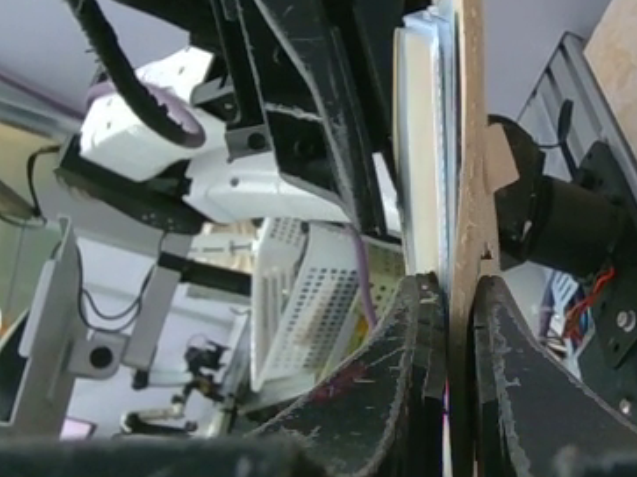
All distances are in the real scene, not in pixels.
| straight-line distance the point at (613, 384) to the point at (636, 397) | 2.7 cm |
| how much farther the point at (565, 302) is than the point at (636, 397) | 13.0 cm |
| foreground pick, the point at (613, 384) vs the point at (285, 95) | the point at (285, 95) |
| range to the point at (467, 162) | 12.6 cm |
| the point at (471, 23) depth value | 12.8 cm |
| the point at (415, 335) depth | 10.8 cm |
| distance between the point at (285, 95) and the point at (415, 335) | 13.3 cm |
